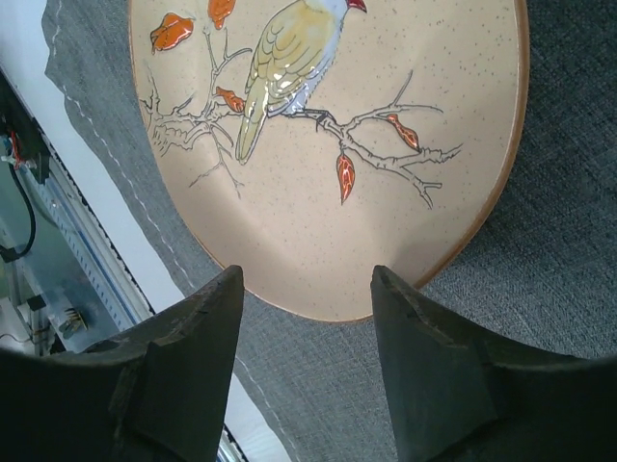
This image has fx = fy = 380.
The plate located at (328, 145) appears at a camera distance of 164 millimeters.
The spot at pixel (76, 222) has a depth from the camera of 456 millimeters.
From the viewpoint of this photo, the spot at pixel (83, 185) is 399 millimeters away.
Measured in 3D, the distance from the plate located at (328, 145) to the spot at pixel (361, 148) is 17 millimeters.
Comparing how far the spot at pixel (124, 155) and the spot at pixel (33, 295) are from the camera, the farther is the spot at pixel (33, 295).
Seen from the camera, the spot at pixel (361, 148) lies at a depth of 153 millimeters.
